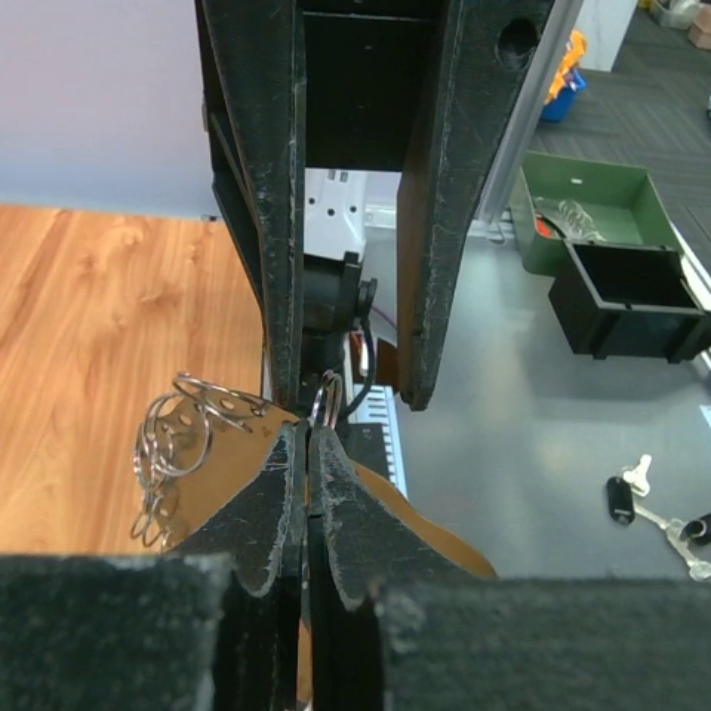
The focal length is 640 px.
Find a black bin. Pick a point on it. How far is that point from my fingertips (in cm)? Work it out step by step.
Where the fingertips would meet: pixel (306, 436), depth ≈ 14.9 cm
Black bin: pixel (630, 311), depth ≈ 65.7 cm
Forward = object depth - fingertip depth = 65.7 - 14.9 = 50.8 cm
Right of the fingertips ≈ 32.9 cm
Down from the fingertips ≈ -6.9 cm
Total distance = sqrt(forward^2 + right^2 + down^2) = sqrt(50.8^2 + 32.9^2 + (-6.9)^2) = 60.9 cm
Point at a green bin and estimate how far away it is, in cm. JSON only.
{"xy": [612, 191], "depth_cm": 91.1}
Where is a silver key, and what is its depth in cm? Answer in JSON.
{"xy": [668, 525], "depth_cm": 56.9}
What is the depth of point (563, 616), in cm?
3.2
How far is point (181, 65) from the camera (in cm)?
73.7
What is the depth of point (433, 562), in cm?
7.8
